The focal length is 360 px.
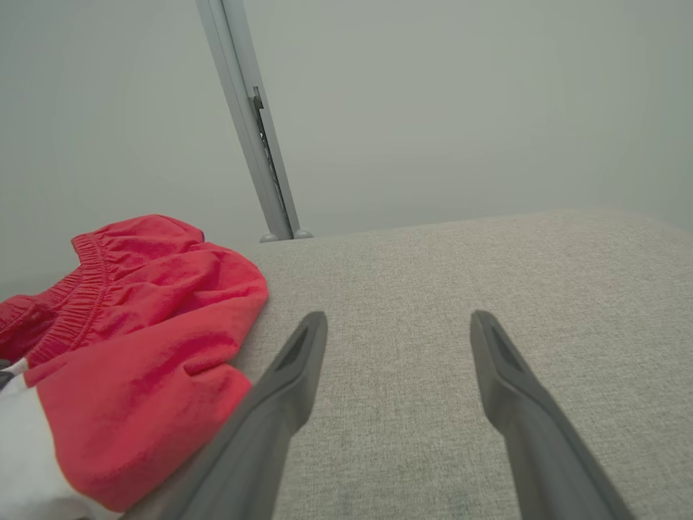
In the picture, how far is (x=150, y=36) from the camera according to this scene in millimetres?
613

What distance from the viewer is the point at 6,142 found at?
2.280 feet

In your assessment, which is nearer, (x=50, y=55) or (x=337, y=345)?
(x=337, y=345)

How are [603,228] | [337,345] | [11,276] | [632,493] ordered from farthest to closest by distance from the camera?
1. [11,276]
2. [603,228]
3. [337,345]
4. [632,493]

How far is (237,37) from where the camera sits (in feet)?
1.992

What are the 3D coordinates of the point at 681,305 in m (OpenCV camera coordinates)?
(0.223, 0.029, 0.206)

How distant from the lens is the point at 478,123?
2.063 ft

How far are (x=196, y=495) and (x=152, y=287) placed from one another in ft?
0.695

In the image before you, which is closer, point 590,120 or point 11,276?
point 590,120

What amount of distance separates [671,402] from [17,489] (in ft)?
0.905

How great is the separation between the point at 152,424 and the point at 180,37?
647 mm

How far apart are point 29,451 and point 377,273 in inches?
8.83

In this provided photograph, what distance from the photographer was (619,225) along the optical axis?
326 mm

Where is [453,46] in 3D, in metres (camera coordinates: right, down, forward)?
(0.173, -0.344, 0.580)

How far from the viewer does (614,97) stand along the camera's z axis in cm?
58.6

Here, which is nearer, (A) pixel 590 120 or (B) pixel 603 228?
(B) pixel 603 228

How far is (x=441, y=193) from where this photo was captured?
0.694 metres

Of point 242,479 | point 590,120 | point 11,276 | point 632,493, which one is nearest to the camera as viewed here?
point 242,479

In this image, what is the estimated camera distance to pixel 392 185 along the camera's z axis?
2.278 ft

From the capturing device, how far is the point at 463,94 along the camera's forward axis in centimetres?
61.0

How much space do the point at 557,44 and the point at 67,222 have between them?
951 mm

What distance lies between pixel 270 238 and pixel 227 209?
97 mm

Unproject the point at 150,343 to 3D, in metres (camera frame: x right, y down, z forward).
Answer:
(-0.091, 0.039, 0.176)
